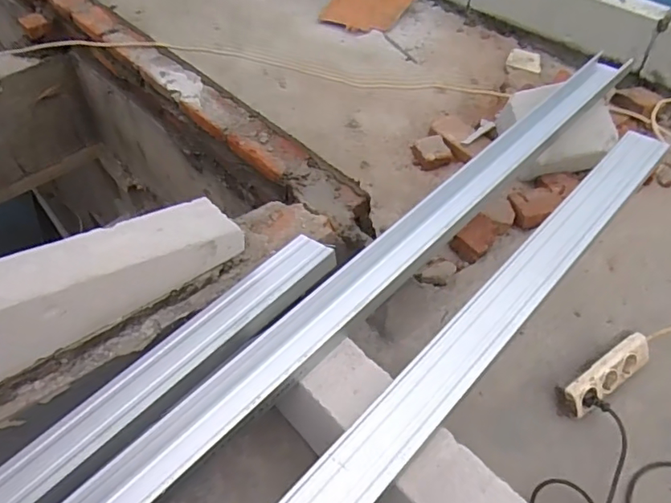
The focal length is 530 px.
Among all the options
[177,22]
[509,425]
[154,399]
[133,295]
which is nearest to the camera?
[154,399]

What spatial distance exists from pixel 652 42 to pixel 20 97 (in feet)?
6.107

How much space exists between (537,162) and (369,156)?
393 millimetres

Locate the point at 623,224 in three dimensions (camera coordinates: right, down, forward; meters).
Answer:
(0.615, -0.057, 1.158)

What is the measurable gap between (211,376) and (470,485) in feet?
1.137

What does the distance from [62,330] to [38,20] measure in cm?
134.6

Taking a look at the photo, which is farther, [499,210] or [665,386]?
[499,210]

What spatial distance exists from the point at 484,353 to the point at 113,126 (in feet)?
4.813

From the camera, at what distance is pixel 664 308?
41.03 inches

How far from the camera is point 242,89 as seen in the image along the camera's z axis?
149.5cm

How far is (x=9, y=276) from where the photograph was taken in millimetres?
658

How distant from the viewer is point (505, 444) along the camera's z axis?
87.1cm

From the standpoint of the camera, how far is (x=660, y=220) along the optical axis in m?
1.183

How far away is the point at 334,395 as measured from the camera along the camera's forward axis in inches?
27.43

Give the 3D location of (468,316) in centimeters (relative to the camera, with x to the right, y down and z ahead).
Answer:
(18.4, 9.1, 74.0)

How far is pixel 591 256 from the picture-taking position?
1.106m

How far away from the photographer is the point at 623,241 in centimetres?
113.2

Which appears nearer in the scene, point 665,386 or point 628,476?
point 628,476

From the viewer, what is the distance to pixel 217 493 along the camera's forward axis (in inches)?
31.73

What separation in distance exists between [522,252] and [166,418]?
567mm

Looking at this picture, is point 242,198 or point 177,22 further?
point 177,22

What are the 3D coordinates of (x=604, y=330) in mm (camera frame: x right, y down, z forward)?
(501, 148, 1009)

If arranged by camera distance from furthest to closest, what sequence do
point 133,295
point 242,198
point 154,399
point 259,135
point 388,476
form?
point 242,198 > point 259,135 > point 133,295 > point 154,399 > point 388,476
